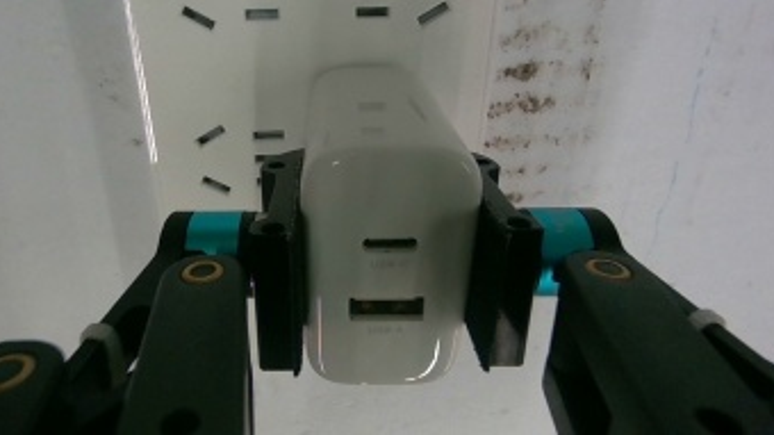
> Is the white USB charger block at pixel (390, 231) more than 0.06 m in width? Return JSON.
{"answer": false}
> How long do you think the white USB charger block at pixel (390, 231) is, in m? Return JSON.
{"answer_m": 0.069}
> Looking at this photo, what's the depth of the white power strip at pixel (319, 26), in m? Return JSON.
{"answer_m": 0.113}
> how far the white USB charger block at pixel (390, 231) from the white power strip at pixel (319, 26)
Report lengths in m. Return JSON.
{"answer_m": 0.055}
